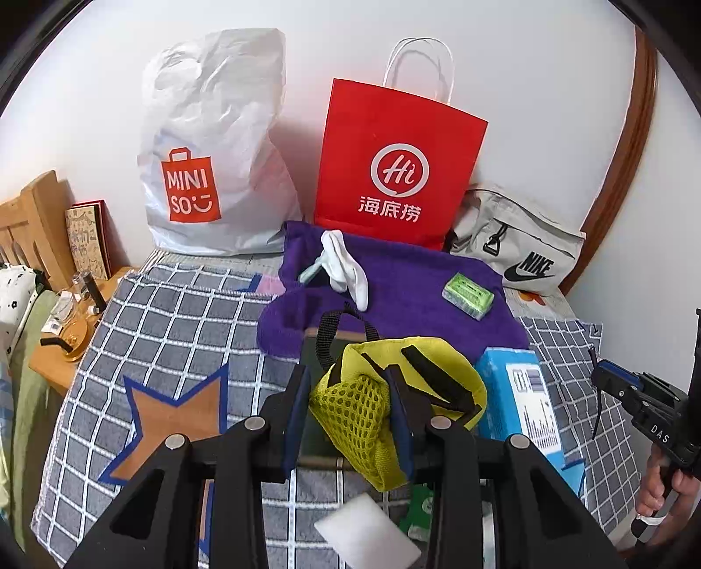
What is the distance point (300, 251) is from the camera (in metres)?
0.373

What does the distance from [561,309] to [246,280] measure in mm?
656

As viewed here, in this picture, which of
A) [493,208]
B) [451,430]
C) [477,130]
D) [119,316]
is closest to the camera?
[451,430]

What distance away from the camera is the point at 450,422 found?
74 mm

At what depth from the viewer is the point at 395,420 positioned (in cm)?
9.0

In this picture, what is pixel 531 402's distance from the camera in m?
0.231

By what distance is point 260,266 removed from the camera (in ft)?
1.252

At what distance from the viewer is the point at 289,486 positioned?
0.196 meters

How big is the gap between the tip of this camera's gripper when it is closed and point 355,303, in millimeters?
214

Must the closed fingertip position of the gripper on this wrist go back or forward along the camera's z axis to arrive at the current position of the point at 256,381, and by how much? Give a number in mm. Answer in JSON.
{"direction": "forward", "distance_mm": 128}

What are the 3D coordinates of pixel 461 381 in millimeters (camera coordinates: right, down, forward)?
(68, 45, 145)

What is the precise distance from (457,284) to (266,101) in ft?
1.210

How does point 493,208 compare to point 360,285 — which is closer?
point 360,285

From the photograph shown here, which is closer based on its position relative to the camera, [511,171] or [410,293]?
[410,293]

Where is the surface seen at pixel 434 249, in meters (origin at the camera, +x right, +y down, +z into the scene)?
(0.154, -0.096, 0.446)

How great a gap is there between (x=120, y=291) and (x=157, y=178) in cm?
16.5

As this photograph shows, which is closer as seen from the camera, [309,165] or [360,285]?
[360,285]

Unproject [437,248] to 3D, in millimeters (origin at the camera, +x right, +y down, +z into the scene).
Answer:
(159, -98, 446)

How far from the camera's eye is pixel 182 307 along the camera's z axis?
303 millimetres

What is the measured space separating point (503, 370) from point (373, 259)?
0.261 m

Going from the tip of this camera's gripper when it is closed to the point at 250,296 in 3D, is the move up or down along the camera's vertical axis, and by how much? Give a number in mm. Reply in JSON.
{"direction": "up", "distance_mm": 44}

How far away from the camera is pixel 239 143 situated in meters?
0.243

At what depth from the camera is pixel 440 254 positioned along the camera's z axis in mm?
435

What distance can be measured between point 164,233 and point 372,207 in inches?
13.01

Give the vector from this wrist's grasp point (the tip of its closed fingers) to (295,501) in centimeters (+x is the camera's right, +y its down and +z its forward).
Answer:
(-4.5, 13.8, 5.7)

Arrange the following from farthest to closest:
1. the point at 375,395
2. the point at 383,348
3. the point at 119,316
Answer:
the point at 119,316 > the point at 383,348 > the point at 375,395

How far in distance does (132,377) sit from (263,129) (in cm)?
31.4
